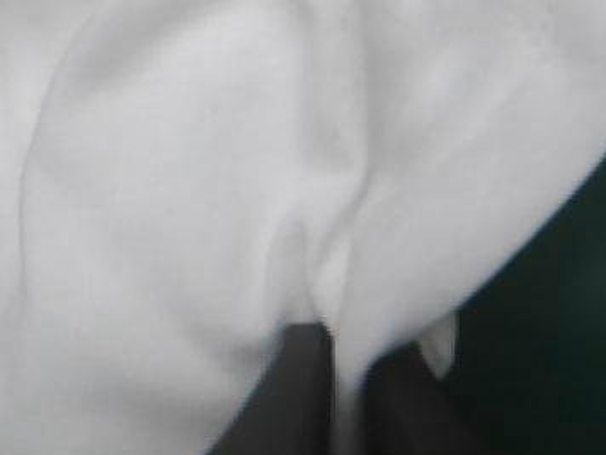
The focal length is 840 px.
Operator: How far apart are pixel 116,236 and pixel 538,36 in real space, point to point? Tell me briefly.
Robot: Close to 77 millimeters.
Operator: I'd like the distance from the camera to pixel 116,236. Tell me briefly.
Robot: It's about 146 millimeters away.
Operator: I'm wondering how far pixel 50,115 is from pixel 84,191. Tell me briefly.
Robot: Estimated: 17 millimeters.
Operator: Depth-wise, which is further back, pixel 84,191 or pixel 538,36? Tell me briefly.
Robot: That would be pixel 84,191.
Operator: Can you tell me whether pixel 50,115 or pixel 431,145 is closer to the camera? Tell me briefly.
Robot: I'd say pixel 431,145.
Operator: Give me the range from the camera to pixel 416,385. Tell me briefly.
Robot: I'd estimate 100 millimeters.
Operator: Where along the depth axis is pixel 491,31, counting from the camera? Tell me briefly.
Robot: Estimated at 117 millimeters.
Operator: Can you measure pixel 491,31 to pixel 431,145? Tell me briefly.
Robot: Straight line: 18 millimeters.
